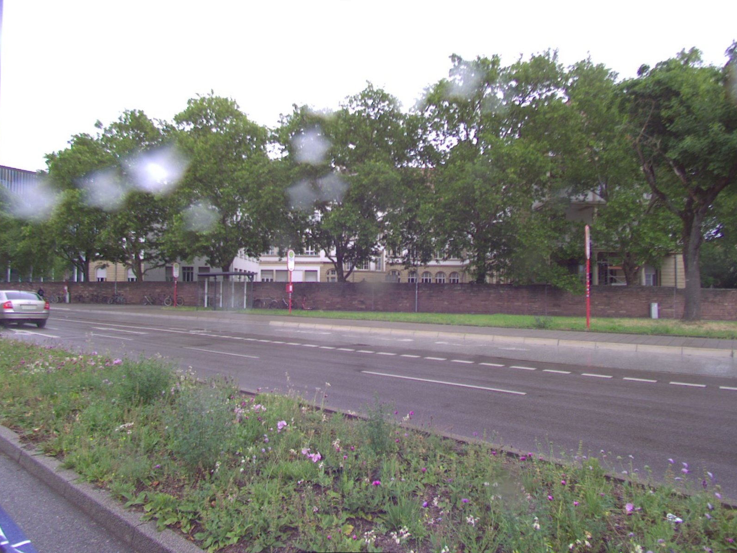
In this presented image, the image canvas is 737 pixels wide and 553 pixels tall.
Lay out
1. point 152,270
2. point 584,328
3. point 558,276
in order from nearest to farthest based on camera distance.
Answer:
1. point 584,328
2. point 558,276
3. point 152,270

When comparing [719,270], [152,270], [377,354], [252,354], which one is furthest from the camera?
[719,270]

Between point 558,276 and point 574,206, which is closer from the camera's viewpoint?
point 558,276

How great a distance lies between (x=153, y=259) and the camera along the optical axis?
155ft

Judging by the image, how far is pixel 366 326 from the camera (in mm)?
19441

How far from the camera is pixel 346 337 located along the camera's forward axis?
1668cm

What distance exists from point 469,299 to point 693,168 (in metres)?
20.0

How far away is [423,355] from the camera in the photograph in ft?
39.6

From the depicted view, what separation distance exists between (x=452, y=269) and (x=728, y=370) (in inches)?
2534

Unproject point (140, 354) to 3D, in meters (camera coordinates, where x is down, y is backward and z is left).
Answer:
(1.68, -9.94, 5.05)

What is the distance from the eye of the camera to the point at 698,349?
1191 centimetres

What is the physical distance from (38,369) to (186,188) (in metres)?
33.9

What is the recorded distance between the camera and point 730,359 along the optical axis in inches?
448

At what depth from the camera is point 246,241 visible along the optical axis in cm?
3625

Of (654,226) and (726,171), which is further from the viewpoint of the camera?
(654,226)

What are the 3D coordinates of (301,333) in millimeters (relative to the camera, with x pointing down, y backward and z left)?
(2186, -17949, 2660)

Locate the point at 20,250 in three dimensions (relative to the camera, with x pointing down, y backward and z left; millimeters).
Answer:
(-2156, -38123, 29914)

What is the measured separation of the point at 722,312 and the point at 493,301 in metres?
16.3

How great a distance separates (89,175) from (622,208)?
4104 centimetres

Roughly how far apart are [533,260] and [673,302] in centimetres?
1203

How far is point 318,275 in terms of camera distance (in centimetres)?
6967

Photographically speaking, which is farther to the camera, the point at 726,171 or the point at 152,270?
the point at 152,270

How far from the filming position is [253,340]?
15228 mm
